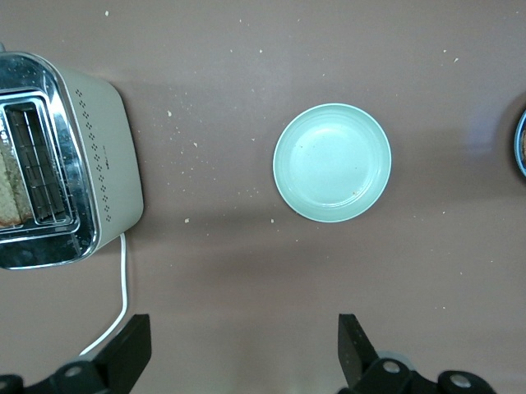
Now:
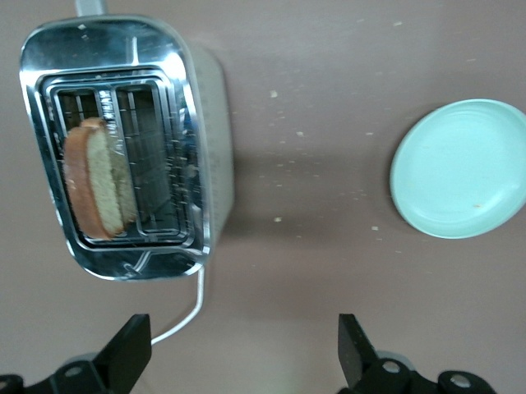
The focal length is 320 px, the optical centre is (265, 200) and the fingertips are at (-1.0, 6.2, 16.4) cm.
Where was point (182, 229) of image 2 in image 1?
[71, 217]
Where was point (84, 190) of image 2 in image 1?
out of view
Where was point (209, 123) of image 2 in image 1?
[91, 132]
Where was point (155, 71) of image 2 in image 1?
[35, 93]
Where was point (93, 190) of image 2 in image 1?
out of view
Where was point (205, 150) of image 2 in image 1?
[84, 152]
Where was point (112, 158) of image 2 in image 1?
[6, 162]
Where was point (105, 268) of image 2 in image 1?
[7, 258]
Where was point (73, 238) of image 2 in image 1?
out of view
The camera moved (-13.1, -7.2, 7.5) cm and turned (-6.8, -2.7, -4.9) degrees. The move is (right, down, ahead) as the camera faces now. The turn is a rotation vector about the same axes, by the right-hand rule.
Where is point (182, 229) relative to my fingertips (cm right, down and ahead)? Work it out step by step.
In image 1: (71, 217)
Lens distortion: small
With the camera's turn undone = (71, 217) rotated by (6.8, 2.7, 4.9) degrees = (91, 163)
Parallax in x = 91 - 182 = -91 px
Pixels from centre = 91 - 265 = -174 px
Depth = (focal length * move right - pixels from centre * move ahead) / parallax = (320 * (-13.1) - (-174) * 7.5) / (-91) = (-4192 - (-1305)) / (-91) = -2887 / (-91) = 31.7 cm
Right of the camera = (x - centre x) * depth / focal length = (182 - 265) * 31.7 / 320 = -8.2 cm
Down from the camera = (y - centre y) * depth / focal length = (229 - 200) * 31.7 / 320 = 2.9 cm
From the fingertips = (right, down, depth) - fingertips = (-8.2, 2.9, 31.7) - (-1.0, 6.2, 16.4) = (-7.2, -3.3, 15.3) cm
Would closing now pinch that exact spot? no
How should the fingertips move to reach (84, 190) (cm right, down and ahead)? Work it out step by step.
In image 1: out of view, so can't triangulate
Depth by eye ~ 24.9 cm
Right of the camera ~ -14.3 cm
Down from the camera ~ -0.8 cm
From the fingertips = (right, down, depth) - fingertips = (-14.3, -0.8, 24.9) - (-1.0, 6.2, 16.4) = (-13.3, -7.0, 8.5) cm
Would closing now pinch that exact spot? no
